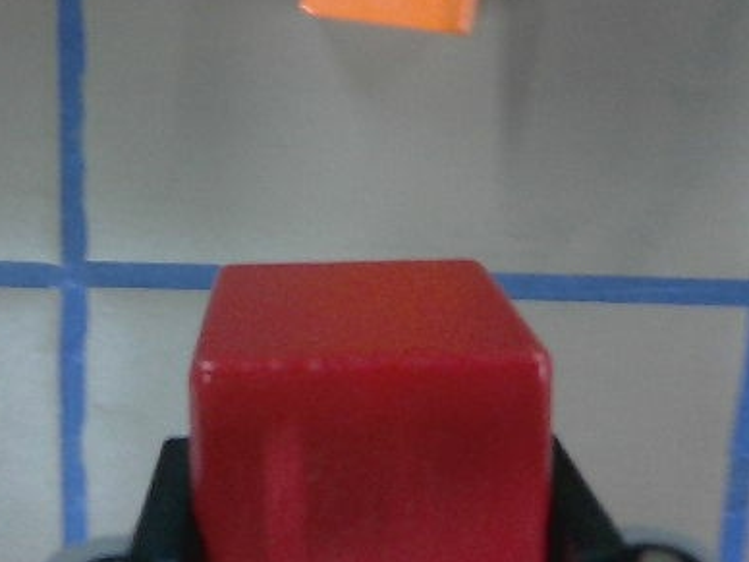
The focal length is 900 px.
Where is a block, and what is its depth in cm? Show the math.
Pixel: (371, 396)
Endpoints: (192, 442), (549, 442)
Size in pixels = 549 - 192 = 357 px
True size ≈ 4.9 cm
Distance from the camera = focal length * true size / size in pixels = 900 * 4.9 / 357 = 12.4 cm
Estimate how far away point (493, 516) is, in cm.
12.3
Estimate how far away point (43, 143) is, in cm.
32.1
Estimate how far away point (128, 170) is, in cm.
32.0
